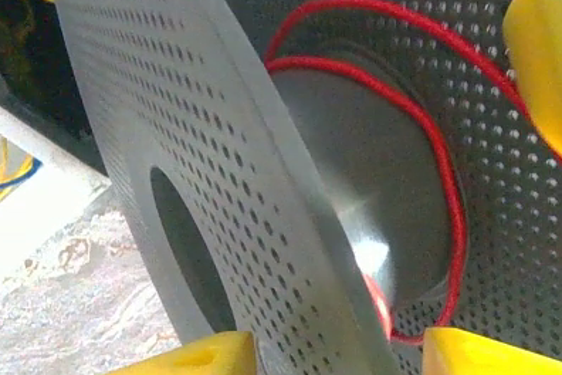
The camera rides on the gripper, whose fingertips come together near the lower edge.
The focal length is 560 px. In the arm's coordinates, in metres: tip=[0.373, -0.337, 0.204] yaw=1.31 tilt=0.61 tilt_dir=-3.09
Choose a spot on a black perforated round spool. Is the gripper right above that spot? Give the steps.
Black perforated round spool: pixel (189, 57)
Going straight down, the gripper lands at: (414, 271)
Error right in the image ≈ -0.018 m
Error up in the image ≈ 0.047 m
Image right, in the arm's axes = (cos(yaw), sin(yaw)) = (cos(1.31), sin(1.31)) = (0.258, 0.966)
Image up, in the arm's axes = (-sin(yaw), cos(yaw)) = (-0.966, 0.258)
Move = error right × image right + error up × image up = -0.018 × (0.258, 0.966) + 0.047 × (-0.966, 0.258) = (-0.050, -0.005) m
Target = tip + move = (0.373, -0.337) + (-0.050, -0.005) = (0.323, -0.342) m
Distance to move = √((-0.050)² + (-0.005)²) = 0.050 m
Lined up (within 0.02 m)? 0.050 ≥ 0.02, so no
